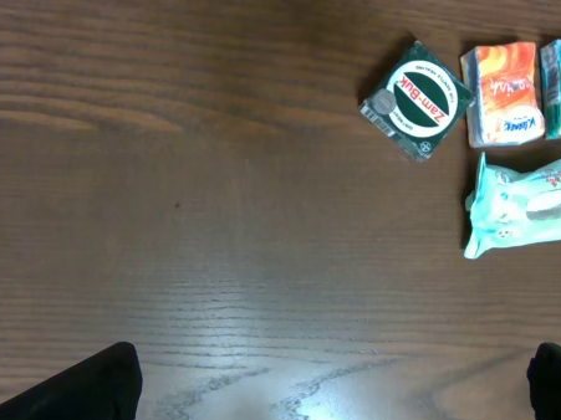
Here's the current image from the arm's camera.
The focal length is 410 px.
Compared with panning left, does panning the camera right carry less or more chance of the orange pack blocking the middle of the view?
more
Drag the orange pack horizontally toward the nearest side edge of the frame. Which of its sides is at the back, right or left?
left
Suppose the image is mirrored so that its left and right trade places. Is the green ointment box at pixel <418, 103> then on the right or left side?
left
